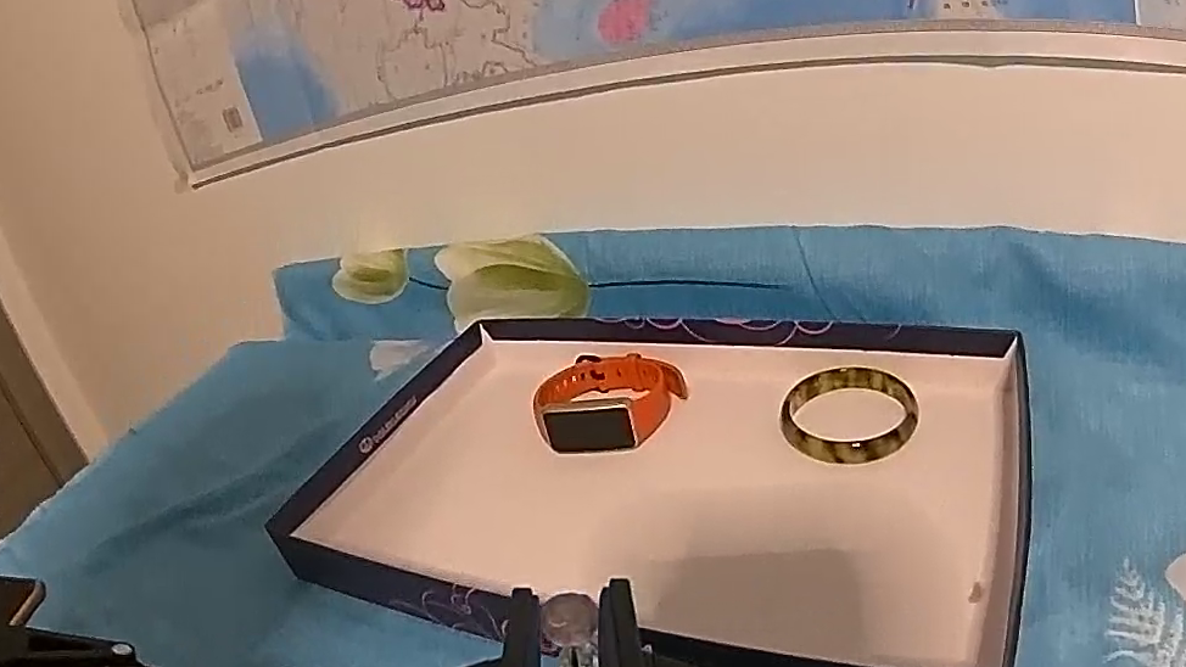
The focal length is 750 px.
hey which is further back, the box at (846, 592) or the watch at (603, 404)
the watch

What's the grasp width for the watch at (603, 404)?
approximately 7.1 cm

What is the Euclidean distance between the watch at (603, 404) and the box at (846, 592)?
approximately 13.8 cm

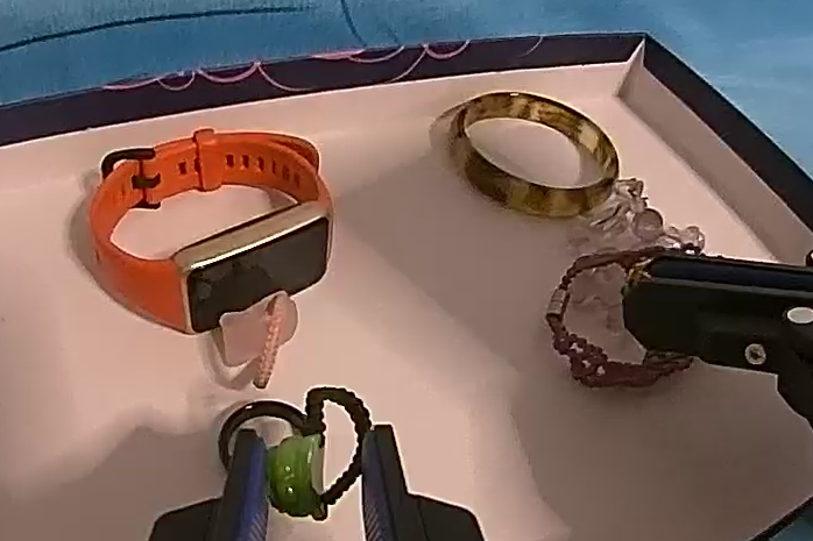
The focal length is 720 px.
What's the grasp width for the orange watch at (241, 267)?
approximately 6.2 cm

